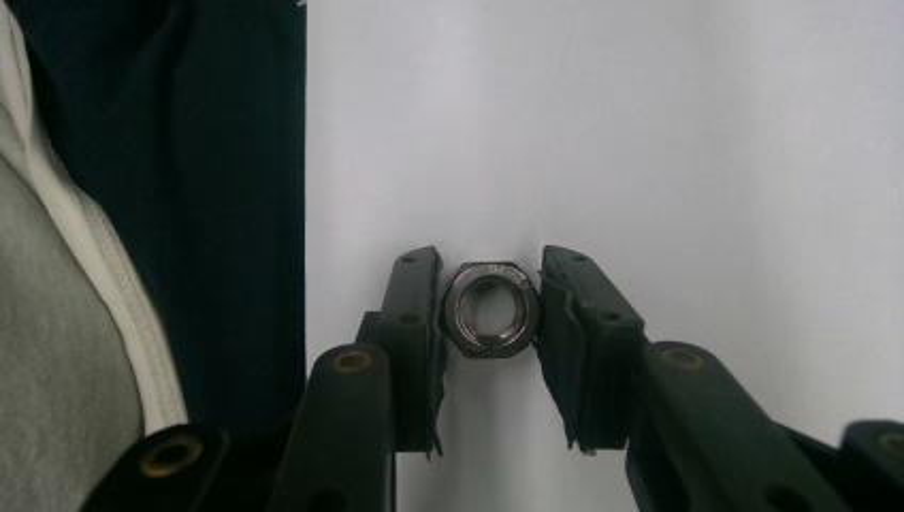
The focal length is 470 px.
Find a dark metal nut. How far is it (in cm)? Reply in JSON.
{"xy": [480, 346], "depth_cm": 8.6}
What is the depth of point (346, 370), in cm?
6.5
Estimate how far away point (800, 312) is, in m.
0.111
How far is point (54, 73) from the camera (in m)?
0.154
